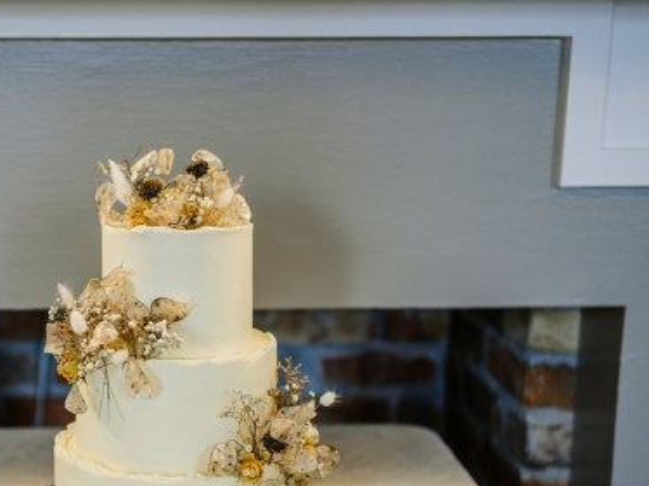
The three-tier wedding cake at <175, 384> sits 179 centimeters from the camera.
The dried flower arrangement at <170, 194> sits 179 centimeters from the camera.
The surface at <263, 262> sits 211 centimeters from the camera.
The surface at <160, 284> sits 178 centimeters from the camera.
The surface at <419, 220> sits 209 centimeters from the camera.
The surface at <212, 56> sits 204 centimeters from the camera.
